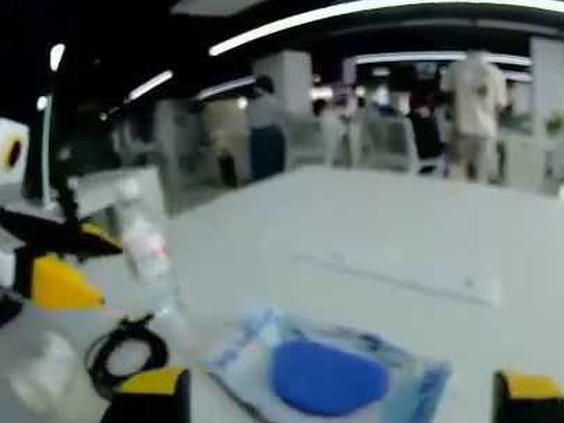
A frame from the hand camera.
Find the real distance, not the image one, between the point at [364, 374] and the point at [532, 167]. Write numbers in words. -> two thousand nine hundred sixty-seven millimetres
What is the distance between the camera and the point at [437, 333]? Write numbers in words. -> two hundred fifty-eight millimetres
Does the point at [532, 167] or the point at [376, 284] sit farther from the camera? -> the point at [532, 167]
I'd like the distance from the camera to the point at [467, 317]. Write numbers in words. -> two hundred sixty-six millimetres
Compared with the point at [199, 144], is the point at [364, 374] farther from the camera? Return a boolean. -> false
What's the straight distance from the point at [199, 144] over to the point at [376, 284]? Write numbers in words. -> five thousand three hundred sixty-three millimetres
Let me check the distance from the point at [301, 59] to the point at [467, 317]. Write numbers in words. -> five thousand eight hundred eighty-six millimetres
